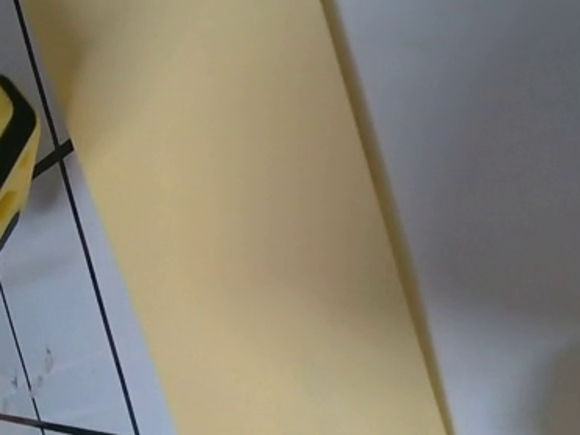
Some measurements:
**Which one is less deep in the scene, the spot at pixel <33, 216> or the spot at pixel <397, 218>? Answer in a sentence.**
The spot at pixel <33, 216> and the spot at pixel <397, 218> differ in depth, and the closer of them is the spot at pixel <397, 218>.

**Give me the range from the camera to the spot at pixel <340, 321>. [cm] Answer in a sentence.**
The depth of the spot at pixel <340, 321> is 12.3 cm.

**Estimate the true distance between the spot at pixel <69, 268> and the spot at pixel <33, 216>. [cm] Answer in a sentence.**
The spot at pixel <69, 268> and the spot at pixel <33, 216> are 3.0 cm apart.

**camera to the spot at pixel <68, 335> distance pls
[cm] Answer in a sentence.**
Looking through the camera, the spot at pixel <68, 335> is about 23.1 cm away.

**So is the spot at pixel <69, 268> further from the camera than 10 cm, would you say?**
Yes.

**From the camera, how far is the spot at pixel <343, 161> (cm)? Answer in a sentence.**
The distance between the lens and the spot at pixel <343, 161> is 11.5 cm.

